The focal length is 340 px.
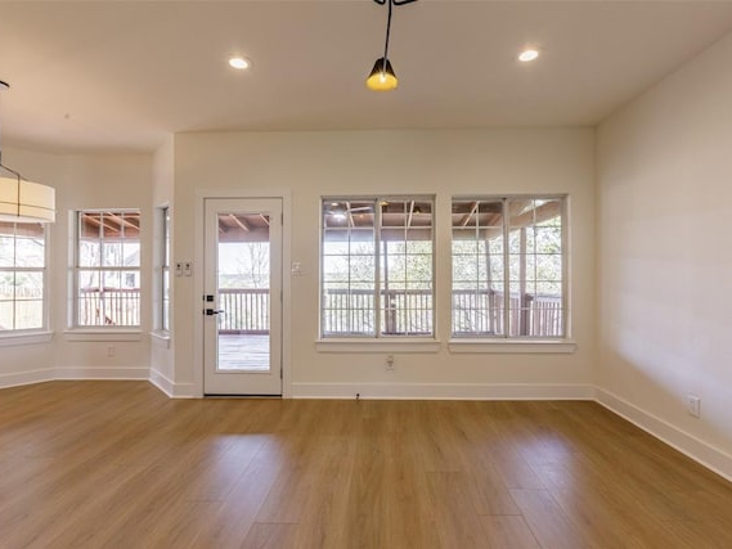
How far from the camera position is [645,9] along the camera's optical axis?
193 centimetres

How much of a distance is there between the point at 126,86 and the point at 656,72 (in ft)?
13.4

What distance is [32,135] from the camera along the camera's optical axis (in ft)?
12.0

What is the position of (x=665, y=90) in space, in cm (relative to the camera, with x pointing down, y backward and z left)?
(-142, -258, -231)

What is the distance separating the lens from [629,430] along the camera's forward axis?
276 cm

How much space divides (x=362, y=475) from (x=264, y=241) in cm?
240

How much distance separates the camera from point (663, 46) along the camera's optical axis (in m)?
2.23

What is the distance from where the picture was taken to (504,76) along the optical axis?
2.57 meters

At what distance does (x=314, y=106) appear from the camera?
303 cm

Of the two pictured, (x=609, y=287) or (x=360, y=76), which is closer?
(x=360, y=76)

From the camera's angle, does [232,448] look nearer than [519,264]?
Yes

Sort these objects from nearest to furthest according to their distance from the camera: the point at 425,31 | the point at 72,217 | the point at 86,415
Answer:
1. the point at 425,31
2. the point at 86,415
3. the point at 72,217

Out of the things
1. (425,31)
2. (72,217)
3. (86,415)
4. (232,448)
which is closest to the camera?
(425,31)

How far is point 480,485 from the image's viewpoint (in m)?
2.06

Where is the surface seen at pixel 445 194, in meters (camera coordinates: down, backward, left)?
(-0.82, -3.51, -0.83)

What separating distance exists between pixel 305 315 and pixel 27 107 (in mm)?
3047

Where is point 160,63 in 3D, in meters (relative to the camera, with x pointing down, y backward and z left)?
(-1.49, -2.45, 1.45)

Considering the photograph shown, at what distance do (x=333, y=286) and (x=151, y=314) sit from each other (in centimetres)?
231

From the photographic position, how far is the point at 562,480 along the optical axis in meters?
2.10

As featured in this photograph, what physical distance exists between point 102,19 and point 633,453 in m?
4.46

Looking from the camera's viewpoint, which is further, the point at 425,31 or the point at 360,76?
the point at 360,76

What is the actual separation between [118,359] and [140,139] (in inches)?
102

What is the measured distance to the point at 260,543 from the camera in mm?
1648
